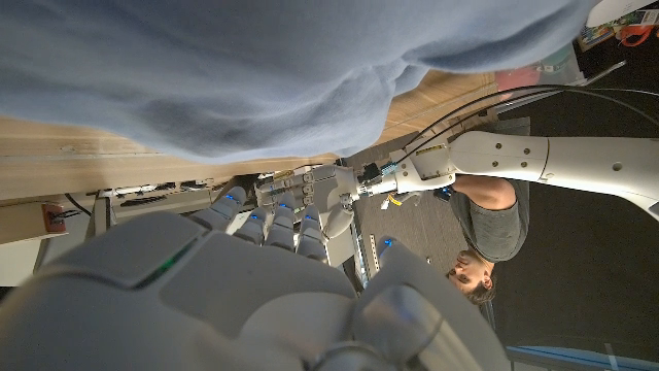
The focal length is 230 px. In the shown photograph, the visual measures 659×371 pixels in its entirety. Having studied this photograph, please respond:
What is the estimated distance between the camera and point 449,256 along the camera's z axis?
1846 millimetres

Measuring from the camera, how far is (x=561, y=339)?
1404 millimetres

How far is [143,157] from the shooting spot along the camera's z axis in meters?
0.39

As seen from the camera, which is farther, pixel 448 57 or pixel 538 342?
pixel 538 342

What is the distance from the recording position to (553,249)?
4.484 ft

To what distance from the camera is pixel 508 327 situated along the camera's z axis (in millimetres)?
1566

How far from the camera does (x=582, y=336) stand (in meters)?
1.35

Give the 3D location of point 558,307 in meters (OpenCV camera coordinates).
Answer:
(1.421, 0.655, 1.389)

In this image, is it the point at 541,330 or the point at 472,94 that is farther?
the point at 541,330

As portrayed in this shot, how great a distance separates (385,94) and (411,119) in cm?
47.0

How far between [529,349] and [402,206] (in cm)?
119.1

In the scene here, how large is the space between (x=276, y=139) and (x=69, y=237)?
1390mm

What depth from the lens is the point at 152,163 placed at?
0.43 metres

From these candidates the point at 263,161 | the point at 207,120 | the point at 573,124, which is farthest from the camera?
the point at 573,124

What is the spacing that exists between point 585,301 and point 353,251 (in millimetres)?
1576

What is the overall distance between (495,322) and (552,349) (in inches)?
11.59

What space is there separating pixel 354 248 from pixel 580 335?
157.9 centimetres

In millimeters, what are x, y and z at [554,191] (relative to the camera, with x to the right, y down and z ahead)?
(1338, 0, 1331)

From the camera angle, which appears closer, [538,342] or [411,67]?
[411,67]

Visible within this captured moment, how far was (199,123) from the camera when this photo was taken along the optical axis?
5.78 inches

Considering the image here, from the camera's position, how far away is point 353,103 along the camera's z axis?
0.581 feet

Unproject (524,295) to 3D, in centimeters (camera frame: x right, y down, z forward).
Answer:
(129.9, 62.6, 148.5)

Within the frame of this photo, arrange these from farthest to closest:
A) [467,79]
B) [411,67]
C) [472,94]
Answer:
1. [472,94]
2. [467,79]
3. [411,67]
